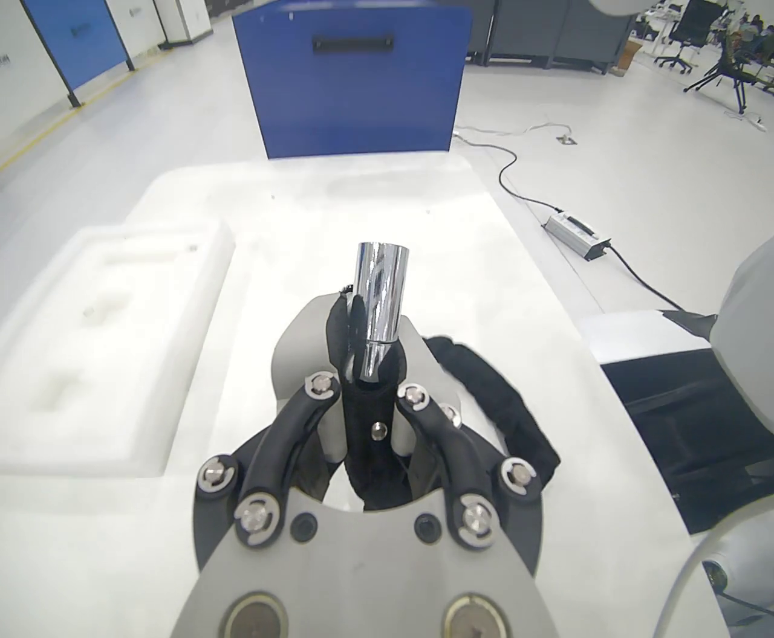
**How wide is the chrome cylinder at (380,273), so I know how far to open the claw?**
0.018 m.

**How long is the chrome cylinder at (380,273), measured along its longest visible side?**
0.051 m.

